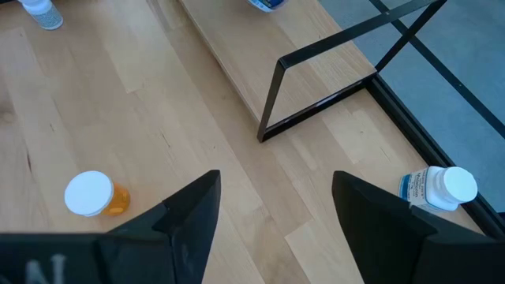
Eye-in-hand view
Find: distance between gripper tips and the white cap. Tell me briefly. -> 23 cm in a straight line.
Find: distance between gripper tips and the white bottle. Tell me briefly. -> 27 cm in a straight line.
